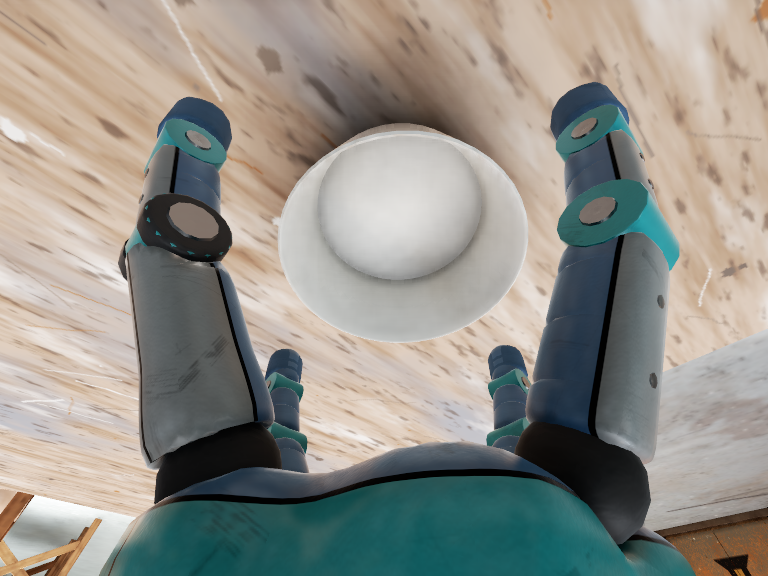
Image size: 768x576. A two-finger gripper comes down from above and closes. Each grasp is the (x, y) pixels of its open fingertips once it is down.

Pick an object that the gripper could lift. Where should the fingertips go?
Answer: [[275, 238], [330, 235]]

